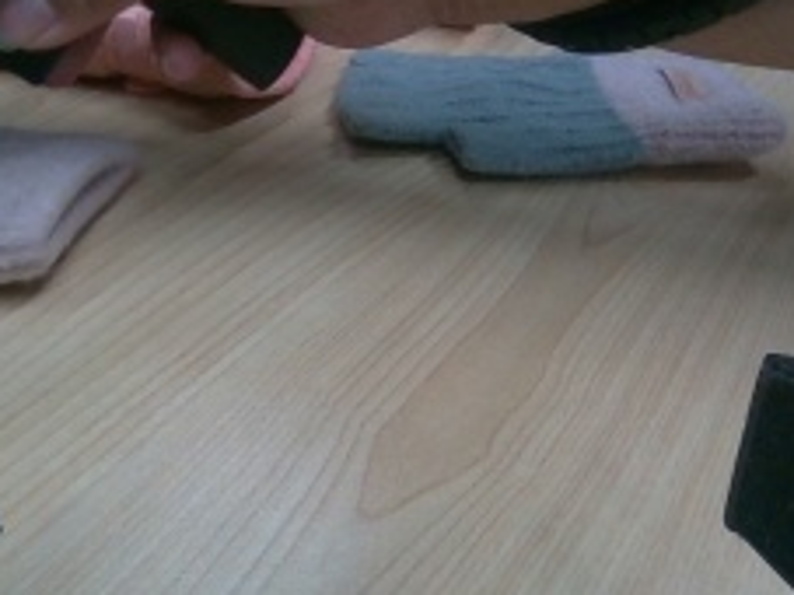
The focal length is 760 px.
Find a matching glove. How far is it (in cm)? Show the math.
Pixel: (536, 113)
Opposite edges: (340, 112), (781, 117)
Size in pixels = sqrt((781 - 340)**2 + (117 - 112)**2) = 441 px
Actual size ~ 16.0 cm
Distance from the camera = focal length * actual size / size in pixels = 760 * 16.0 / 441 = 27.6 cm
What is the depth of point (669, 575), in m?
0.146
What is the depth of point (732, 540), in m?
0.152
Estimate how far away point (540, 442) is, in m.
0.171
